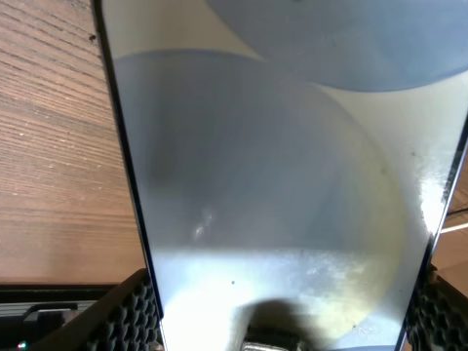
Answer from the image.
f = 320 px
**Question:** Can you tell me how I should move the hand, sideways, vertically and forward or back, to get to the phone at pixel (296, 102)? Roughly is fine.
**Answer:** Right: 1 cm, up: 6 cm, back: 0 cm

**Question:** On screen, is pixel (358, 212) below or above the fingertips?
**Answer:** Above

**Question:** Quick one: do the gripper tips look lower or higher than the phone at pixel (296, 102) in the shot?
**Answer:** Lower

